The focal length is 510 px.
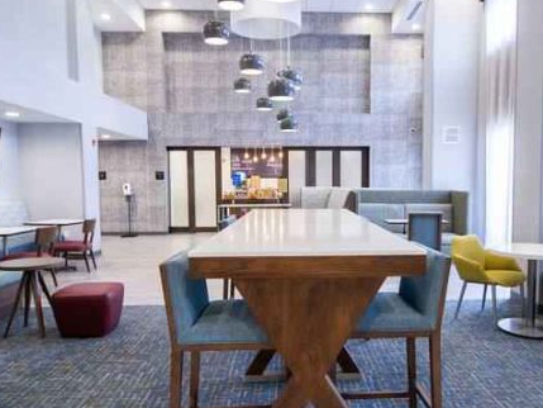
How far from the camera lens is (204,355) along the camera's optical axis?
4158 mm

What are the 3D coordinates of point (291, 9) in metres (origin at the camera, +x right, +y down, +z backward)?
(0.23, -2.00, -5.38)

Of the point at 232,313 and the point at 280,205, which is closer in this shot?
the point at 232,313

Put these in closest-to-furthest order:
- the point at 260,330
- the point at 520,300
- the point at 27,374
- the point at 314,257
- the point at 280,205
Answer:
the point at 314,257 → the point at 260,330 → the point at 27,374 → the point at 520,300 → the point at 280,205

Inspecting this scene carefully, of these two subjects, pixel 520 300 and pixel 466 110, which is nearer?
pixel 520 300

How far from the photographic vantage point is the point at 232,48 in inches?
519

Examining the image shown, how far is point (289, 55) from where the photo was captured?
1314 cm

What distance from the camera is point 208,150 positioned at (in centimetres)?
1336

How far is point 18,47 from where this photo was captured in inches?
289

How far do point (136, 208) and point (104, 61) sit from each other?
3.69 metres

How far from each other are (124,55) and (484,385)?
1219cm

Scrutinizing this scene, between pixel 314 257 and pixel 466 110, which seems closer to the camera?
pixel 314 257

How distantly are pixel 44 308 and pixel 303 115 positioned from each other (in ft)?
27.6

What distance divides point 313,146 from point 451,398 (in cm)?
1028

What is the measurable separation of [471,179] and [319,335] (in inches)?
313

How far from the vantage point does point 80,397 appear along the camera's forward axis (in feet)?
11.2

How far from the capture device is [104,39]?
13.4 metres

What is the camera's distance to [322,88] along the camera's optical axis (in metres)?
13.1

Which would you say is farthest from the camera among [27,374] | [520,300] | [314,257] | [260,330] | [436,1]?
[436,1]

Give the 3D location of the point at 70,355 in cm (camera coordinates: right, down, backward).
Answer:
(-160, 122, -430)

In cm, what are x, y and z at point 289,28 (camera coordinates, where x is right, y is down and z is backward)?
(21, -188, -562)

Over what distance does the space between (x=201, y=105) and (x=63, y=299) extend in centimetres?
924

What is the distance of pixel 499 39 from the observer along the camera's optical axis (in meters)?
7.93
